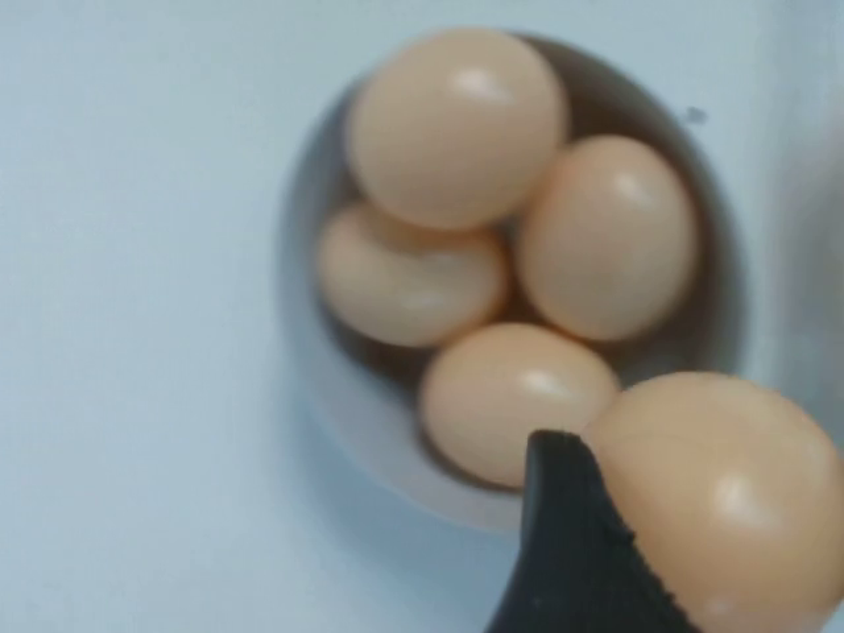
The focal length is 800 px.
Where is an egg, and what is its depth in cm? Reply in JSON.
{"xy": [458, 124], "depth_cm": 18.6}
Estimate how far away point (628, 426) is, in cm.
14.7
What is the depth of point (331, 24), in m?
0.284
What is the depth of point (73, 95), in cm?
32.8
